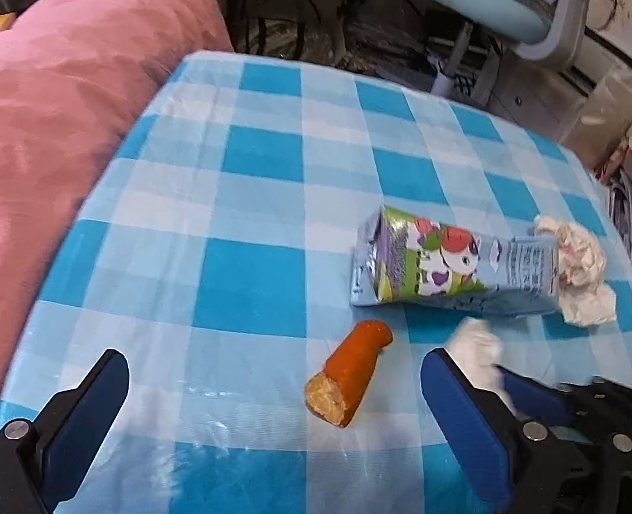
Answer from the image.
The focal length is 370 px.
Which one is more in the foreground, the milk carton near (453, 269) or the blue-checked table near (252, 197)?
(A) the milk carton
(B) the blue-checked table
(A)
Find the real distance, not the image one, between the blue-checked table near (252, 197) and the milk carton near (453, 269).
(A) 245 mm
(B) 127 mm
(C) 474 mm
(B)
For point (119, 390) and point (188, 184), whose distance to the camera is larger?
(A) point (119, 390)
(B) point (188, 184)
(B)
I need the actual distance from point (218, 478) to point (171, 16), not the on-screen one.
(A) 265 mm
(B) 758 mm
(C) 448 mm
(C)
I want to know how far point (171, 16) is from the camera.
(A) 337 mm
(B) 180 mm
(A)
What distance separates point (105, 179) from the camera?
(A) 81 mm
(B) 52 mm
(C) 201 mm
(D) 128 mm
(C)
